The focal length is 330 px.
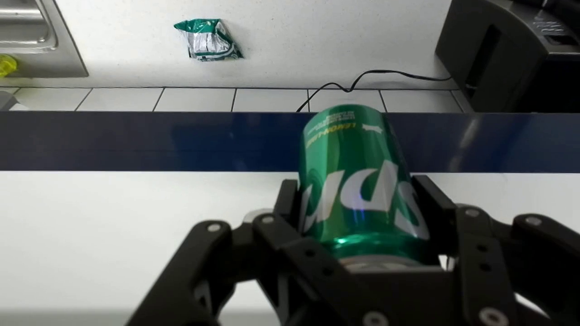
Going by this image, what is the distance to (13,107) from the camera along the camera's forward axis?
70.1 centimetres

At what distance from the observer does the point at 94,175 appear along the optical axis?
0.781 feet

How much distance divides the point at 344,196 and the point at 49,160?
22.9 cm

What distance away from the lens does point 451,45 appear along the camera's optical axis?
781 mm

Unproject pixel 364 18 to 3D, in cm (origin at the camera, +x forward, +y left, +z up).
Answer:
(80.2, -17.4, 34.1)

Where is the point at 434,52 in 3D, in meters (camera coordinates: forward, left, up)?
(0.869, -0.371, 0.280)

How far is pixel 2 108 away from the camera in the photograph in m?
0.678

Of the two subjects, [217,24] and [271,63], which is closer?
[217,24]

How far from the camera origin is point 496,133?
27.5 centimetres

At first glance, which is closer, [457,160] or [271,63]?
[457,160]

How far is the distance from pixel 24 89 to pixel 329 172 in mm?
1102

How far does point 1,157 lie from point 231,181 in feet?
0.562

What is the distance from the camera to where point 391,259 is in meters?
0.116

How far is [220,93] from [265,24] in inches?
8.88

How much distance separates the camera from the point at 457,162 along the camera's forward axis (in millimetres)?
250

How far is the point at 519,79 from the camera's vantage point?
1.805 ft

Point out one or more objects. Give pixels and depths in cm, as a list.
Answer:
- can (349, 145): 15.3 cm

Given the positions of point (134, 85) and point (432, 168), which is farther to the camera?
point (134, 85)
